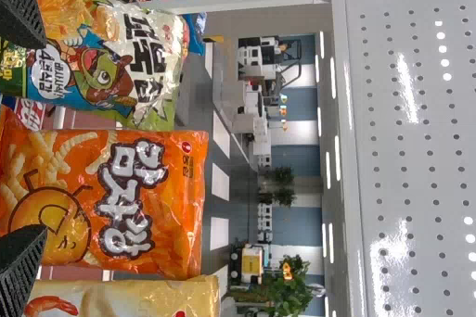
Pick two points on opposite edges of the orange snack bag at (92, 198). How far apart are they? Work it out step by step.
Actual size ≈ 13.4 cm
Opposite edges: (84, 264), (101, 130)
Size in pixels = sqrt((101 - 84)^2 + (264 - 130)^2) = 135 px
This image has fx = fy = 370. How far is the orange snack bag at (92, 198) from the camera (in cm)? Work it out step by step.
Distance = focal length * actual size / size in pixels = 370 * 13.4 / 135 = 36.7 cm
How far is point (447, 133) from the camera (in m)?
0.359
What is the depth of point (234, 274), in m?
6.307
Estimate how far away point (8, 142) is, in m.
0.358
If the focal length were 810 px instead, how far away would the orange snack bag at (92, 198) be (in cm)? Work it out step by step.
Distance = focal length * actual size / size in pixels = 810 * 13.4 / 135 = 80.4 cm
